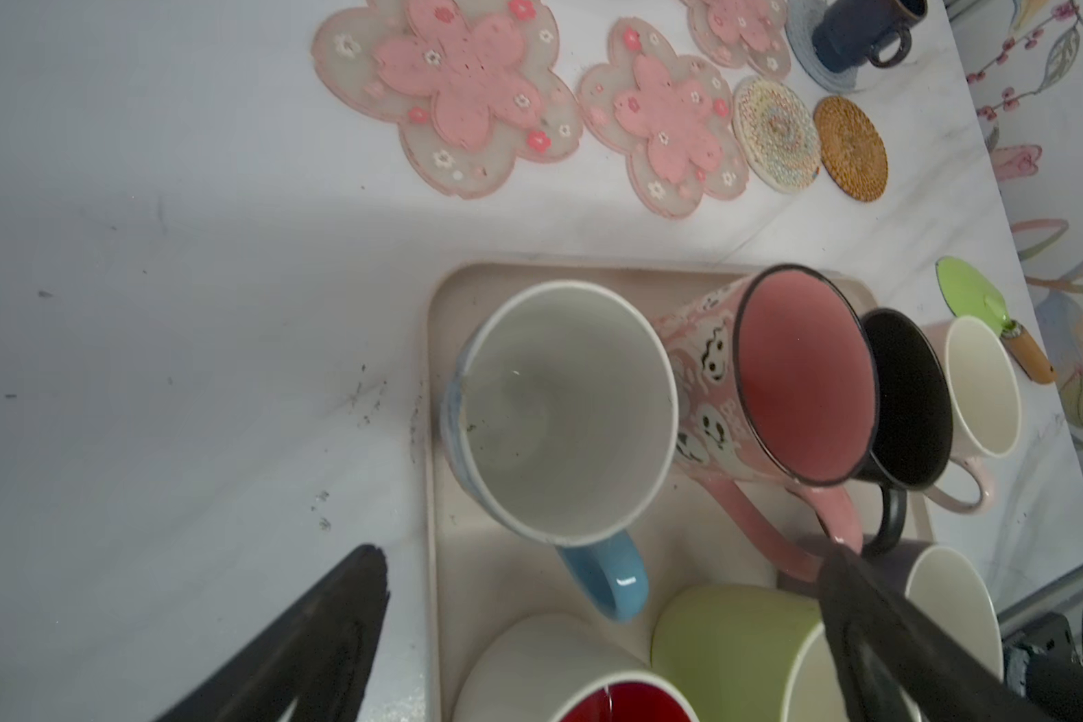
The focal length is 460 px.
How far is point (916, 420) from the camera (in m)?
0.27
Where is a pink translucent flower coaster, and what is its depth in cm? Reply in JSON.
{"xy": [438, 60], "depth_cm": 27.9}
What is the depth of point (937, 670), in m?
0.06
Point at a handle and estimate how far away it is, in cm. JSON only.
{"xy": [607, 569], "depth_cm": 16.7}
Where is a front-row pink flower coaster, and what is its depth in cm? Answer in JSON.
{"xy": [658, 100], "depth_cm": 35.6}
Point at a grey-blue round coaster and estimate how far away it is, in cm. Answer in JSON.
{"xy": [808, 8], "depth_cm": 48.4}
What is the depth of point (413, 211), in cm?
25.2
